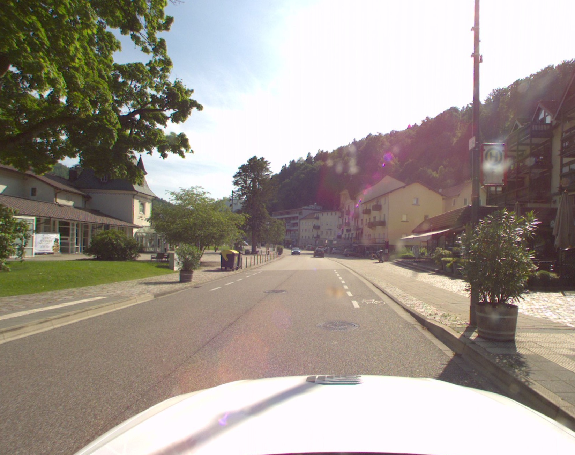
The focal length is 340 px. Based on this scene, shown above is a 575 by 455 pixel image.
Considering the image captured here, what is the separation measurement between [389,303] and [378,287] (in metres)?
3.74

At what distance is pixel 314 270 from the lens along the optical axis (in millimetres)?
23798

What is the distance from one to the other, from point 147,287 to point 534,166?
3126cm

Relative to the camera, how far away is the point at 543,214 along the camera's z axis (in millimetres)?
22686

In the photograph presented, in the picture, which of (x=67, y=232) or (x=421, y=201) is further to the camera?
(x=421, y=201)

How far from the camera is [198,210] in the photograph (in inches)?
1134

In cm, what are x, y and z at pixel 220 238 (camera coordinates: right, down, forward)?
(-530, 94, 2877)

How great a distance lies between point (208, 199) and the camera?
3002 centimetres

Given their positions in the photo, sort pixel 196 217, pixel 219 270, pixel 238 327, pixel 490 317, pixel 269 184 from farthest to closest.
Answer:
pixel 269 184 > pixel 196 217 > pixel 219 270 > pixel 238 327 > pixel 490 317

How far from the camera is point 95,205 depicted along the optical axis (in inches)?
1871

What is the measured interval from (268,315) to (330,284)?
21.7 ft

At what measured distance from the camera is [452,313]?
23.2 ft

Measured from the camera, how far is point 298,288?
42.6 ft

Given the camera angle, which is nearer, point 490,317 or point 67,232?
point 490,317

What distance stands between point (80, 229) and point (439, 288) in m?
38.4

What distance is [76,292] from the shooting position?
1144 centimetres

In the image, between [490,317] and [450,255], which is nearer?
[490,317]

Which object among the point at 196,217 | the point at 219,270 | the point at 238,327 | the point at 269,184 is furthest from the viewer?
the point at 269,184

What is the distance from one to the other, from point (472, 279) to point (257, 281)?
1270 centimetres

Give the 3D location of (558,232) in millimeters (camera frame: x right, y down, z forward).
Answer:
(12940, 244, 14670)

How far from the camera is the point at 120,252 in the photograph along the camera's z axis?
22365 mm

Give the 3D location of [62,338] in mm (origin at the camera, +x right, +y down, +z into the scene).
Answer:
(-3930, 1964, 6471)

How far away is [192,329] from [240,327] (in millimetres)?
906
